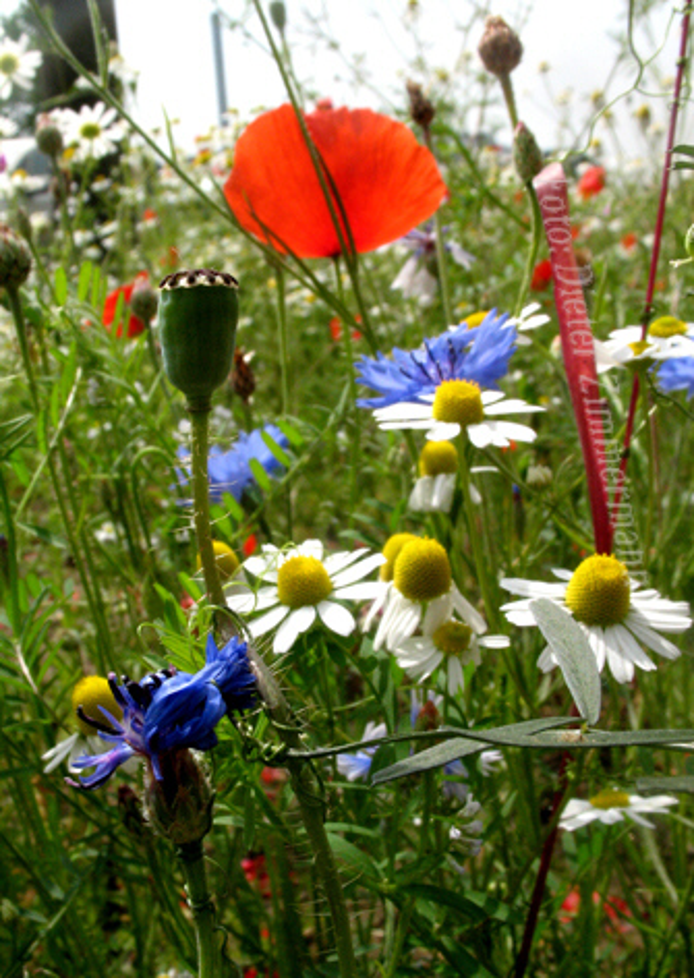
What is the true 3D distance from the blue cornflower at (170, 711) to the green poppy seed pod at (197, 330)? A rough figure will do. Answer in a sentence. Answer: Measured in 3D, the distance from the blue cornflower at (170, 711) to the green poppy seed pod at (197, 330) is 53mm.
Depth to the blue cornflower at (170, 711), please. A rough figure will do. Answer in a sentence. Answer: The blue cornflower at (170, 711) has a depth from the camera of 184mm.
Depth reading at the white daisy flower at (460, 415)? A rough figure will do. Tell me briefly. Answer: The depth of the white daisy flower at (460, 415) is 277mm.
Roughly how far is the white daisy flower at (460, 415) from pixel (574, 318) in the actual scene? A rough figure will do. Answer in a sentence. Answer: A string stretched from the white daisy flower at (460, 415) to pixel (574, 318) would measure 44mm.
